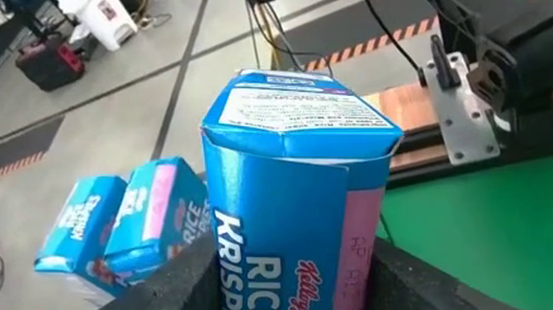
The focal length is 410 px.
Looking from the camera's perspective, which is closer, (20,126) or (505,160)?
(505,160)

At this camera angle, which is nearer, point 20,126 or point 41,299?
point 41,299

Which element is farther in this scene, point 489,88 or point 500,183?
point 500,183

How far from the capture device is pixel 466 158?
0.46 metres

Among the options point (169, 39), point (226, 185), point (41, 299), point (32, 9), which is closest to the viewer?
point (226, 185)

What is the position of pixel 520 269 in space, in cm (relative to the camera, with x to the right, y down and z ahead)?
(22.3, 10.5, 38.1)

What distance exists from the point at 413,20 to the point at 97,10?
258.3 centimetres

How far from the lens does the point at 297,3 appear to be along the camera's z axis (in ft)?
8.76

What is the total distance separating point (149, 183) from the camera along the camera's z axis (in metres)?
0.25

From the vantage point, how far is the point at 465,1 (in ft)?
1.36

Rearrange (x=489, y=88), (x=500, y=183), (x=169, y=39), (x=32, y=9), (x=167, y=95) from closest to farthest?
1. (x=489, y=88)
2. (x=500, y=183)
3. (x=167, y=95)
4. (x=169, y=39)
5. (x=32, y=9)

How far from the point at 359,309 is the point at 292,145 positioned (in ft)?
0.14

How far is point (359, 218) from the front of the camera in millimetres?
83

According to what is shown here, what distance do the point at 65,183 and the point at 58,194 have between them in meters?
0.09

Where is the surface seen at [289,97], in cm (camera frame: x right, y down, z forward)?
(0.3, -1.5, 10.6)

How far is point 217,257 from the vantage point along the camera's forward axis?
86 mm

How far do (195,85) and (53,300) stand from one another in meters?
1.48

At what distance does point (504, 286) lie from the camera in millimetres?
377

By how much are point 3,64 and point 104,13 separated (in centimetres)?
248.2

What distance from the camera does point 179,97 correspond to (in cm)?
259.2

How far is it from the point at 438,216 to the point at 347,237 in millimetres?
400

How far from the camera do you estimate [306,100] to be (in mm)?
105

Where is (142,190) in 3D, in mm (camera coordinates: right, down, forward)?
(-83, 22, 246)
